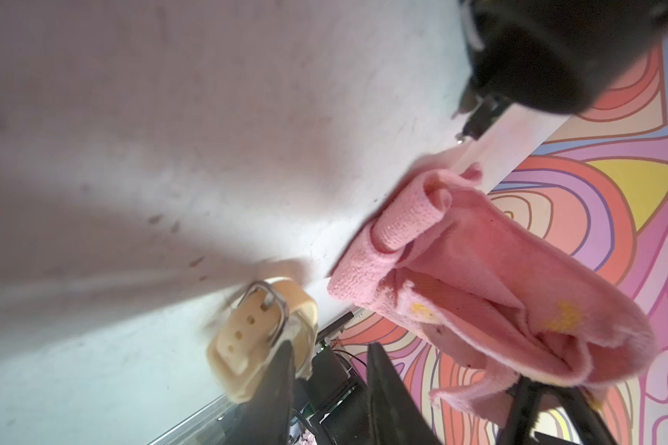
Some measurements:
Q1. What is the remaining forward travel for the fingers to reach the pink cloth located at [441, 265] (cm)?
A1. Still 5.5 centimetres.

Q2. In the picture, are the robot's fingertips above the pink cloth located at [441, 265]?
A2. No.

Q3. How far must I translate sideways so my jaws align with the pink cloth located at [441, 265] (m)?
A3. Something like 0.064 metres right.

